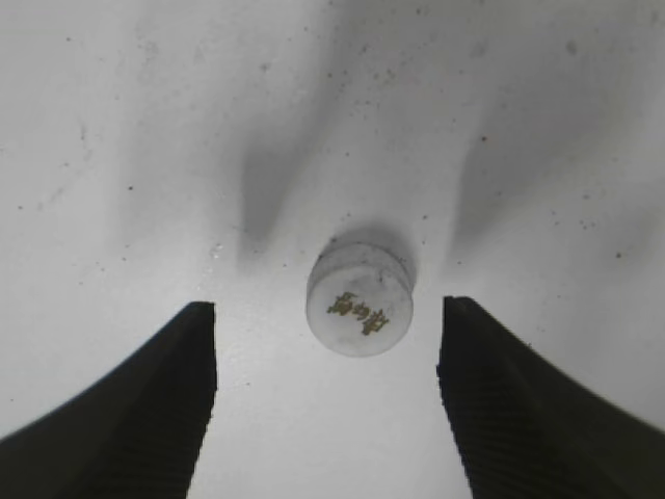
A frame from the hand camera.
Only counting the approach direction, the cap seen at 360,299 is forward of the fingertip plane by 1 centimetre.
